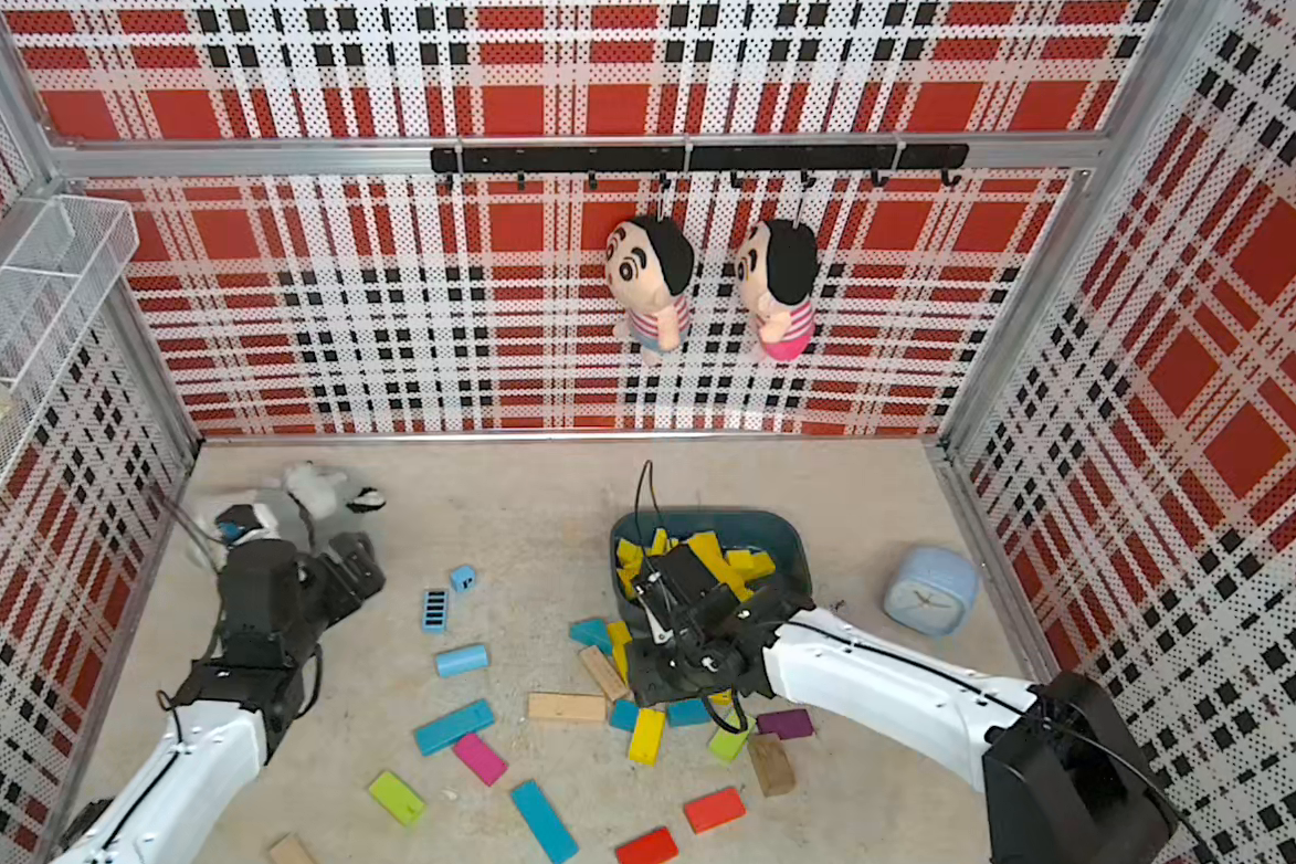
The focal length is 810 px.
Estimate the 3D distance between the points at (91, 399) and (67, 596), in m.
0.252
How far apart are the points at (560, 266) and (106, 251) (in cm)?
53.0
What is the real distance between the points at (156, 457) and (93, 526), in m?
0.204
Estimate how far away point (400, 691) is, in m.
0.980
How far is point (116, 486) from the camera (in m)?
1.100
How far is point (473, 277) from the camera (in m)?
1.074
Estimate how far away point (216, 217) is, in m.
0.992
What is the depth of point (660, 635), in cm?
81.0
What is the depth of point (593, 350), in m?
1.175
